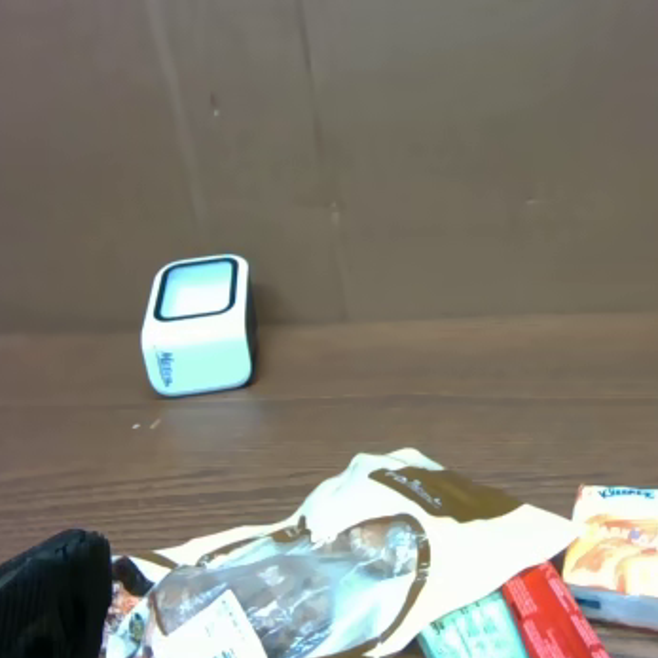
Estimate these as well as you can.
[request] Is the packet at 624,552 beyond where the jaws end up after a 10 centimeters advance along their pointing direction?
[reply] Yes
[request] distance left right from fingers to the packet at 624,552?
[reply] 10.4 centimeters right, roughly.
